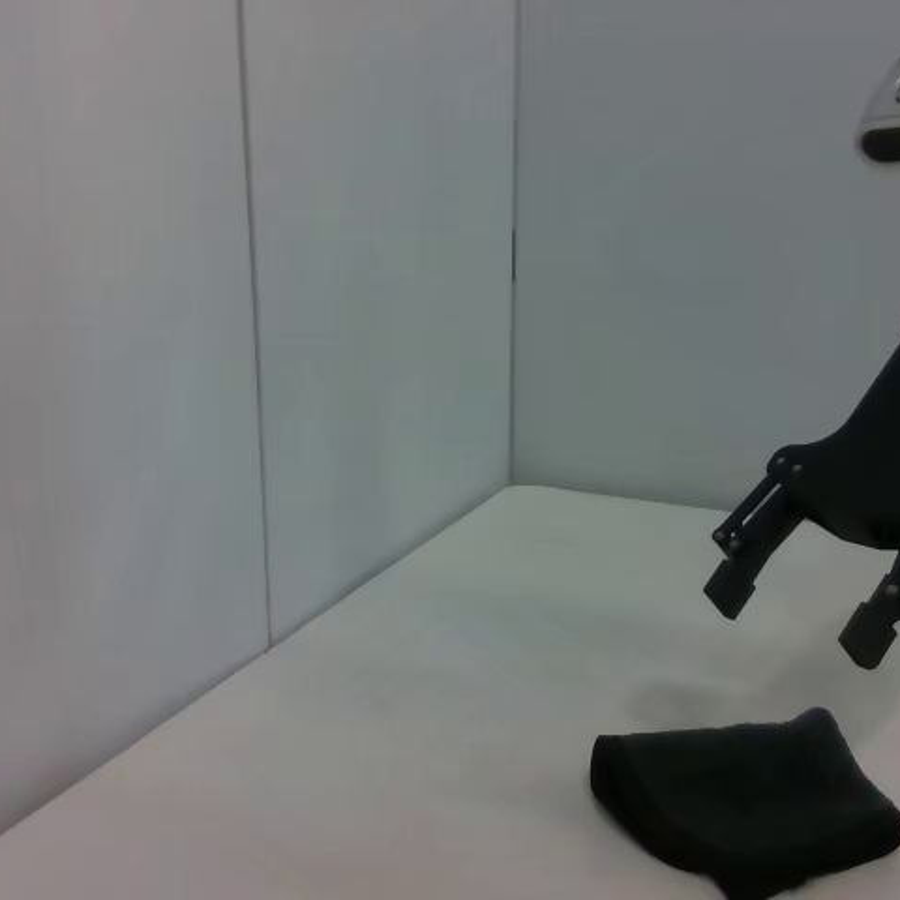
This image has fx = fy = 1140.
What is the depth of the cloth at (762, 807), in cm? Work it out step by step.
True size ≈ 12.1 cm
Endpoints: (621, 826), (879, 792)
Size in pixels = √((879 - 621)² + (826 - 792)²) = 260 px
Depth = focal length × true size / size in pixels = 1140 × 12.1 / 260 = 53.1 cm
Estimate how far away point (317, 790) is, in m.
0.555
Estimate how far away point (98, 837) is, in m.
0.518
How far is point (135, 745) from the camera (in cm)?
59.3
